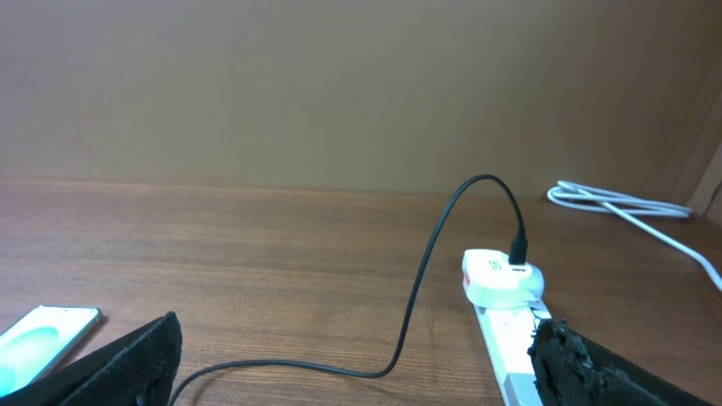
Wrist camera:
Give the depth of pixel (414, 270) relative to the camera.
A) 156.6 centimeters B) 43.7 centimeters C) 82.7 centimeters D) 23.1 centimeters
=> B
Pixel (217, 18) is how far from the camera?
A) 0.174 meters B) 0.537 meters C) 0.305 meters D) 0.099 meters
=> B
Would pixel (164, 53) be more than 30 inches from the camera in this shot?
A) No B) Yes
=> A
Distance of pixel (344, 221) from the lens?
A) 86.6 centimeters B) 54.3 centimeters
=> B
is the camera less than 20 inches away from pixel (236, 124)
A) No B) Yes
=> A
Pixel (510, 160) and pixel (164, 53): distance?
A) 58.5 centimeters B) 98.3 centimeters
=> A
